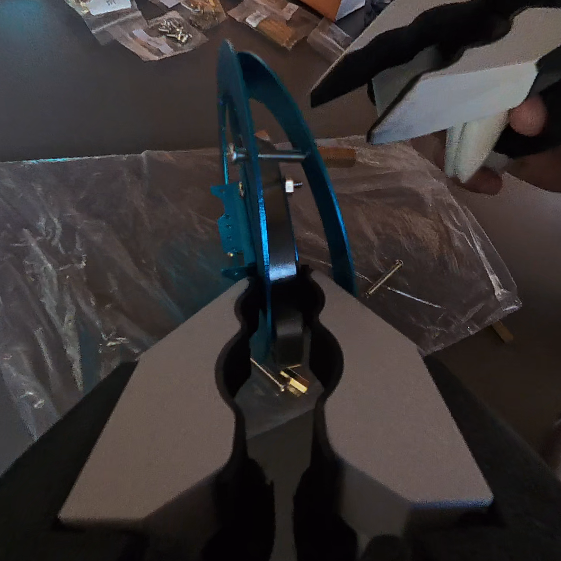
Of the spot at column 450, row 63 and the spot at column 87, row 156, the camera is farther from the spot at column 87, row 156.
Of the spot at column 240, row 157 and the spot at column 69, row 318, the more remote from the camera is the spot at column 69, row 318.
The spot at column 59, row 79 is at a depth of 0.274 m.
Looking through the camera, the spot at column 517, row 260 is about 0.320 m away.
